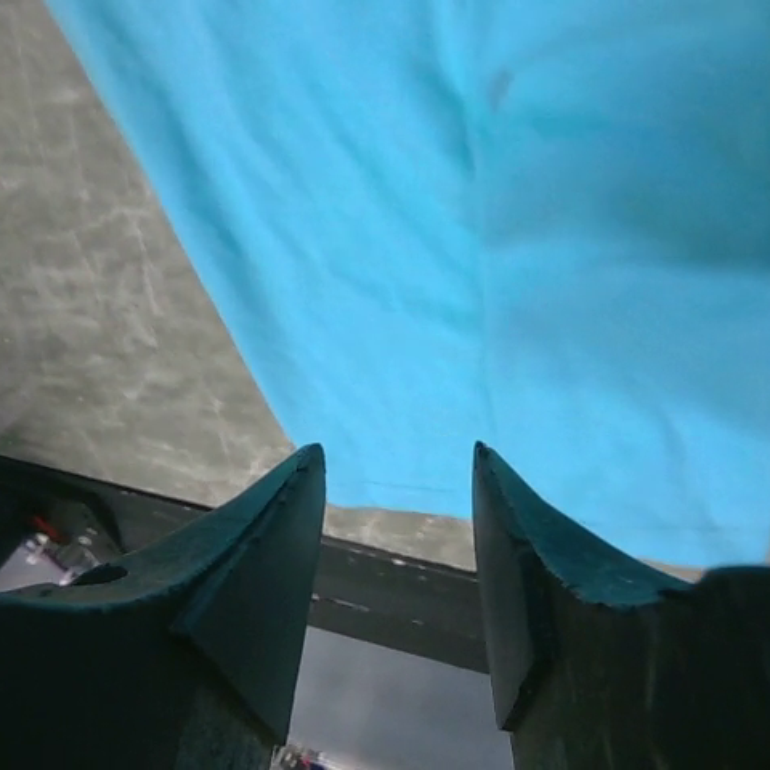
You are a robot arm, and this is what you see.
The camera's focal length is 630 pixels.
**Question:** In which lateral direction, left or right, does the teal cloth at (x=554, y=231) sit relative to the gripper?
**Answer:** I'd say right.

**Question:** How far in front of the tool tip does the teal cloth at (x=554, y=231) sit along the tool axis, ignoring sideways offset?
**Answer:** About 7 cm, forward only.

